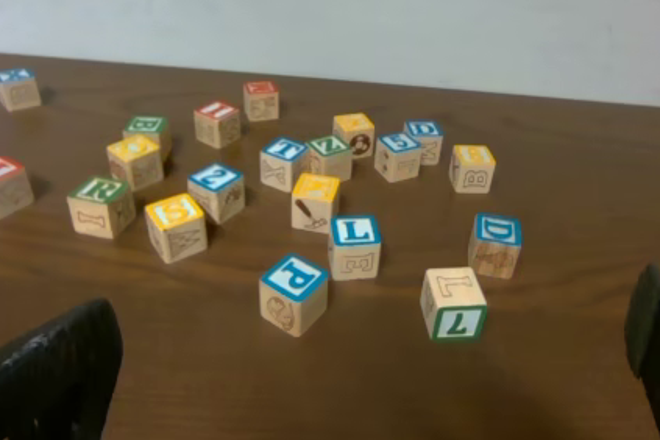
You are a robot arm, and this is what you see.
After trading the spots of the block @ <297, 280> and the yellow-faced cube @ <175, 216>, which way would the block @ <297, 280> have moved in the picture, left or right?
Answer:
left
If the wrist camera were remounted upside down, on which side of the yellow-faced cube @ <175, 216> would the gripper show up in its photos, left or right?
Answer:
left
